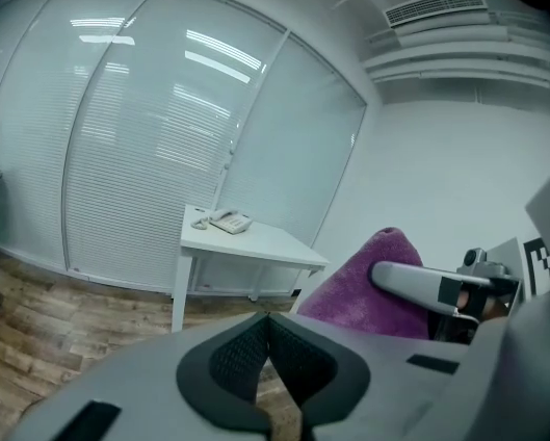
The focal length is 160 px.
camera depth of the spot at (139, 118) - 27.1 inches
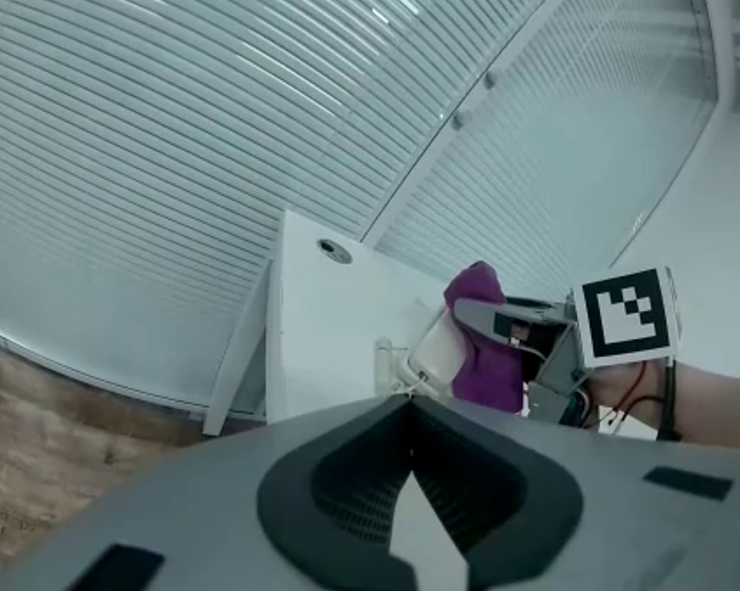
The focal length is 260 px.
camera depth of the spot at (413, 340) - 14.2 inches
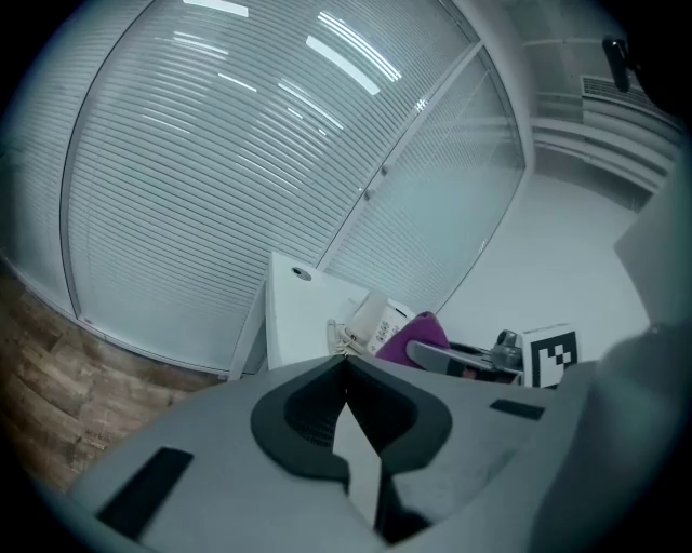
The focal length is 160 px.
camera depth of the spot at (373, 294) - 15.9 inches
